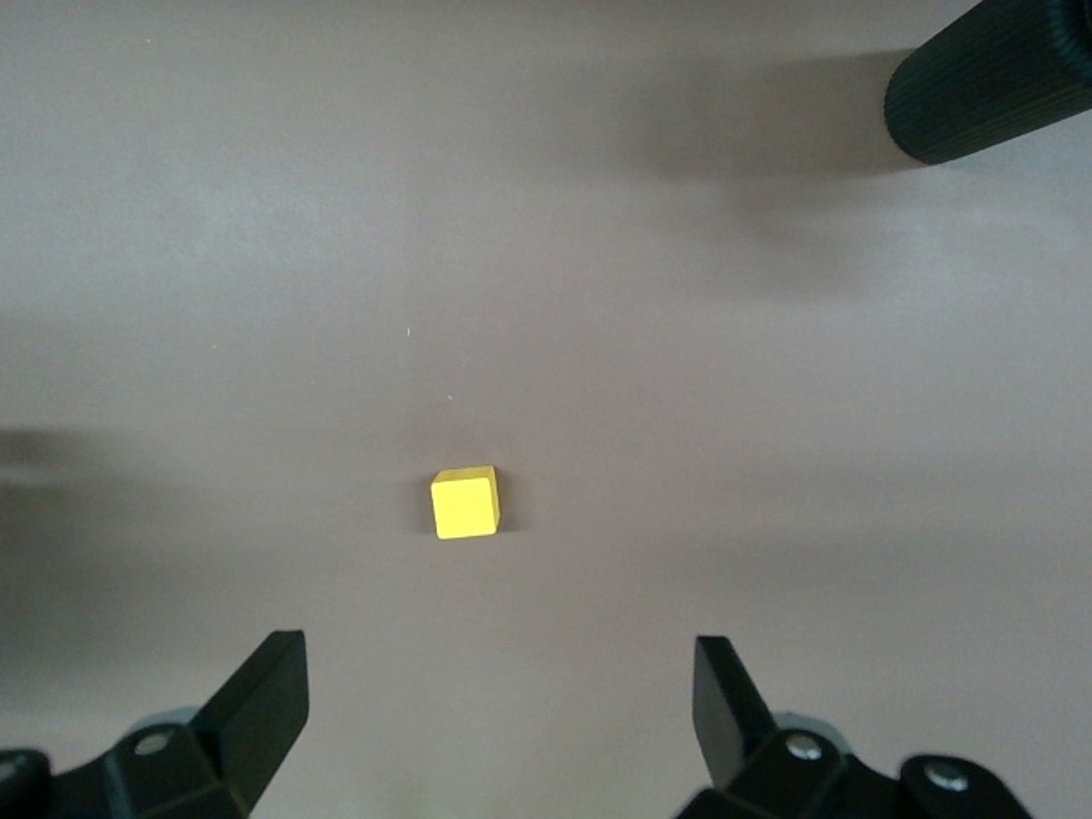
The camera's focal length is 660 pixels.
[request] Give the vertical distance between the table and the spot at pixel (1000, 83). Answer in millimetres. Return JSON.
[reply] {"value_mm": 158}
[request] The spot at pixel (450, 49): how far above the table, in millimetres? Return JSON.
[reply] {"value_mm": 0}
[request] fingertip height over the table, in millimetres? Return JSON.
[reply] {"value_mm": 426}
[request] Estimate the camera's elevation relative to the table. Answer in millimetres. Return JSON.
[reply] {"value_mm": 579}
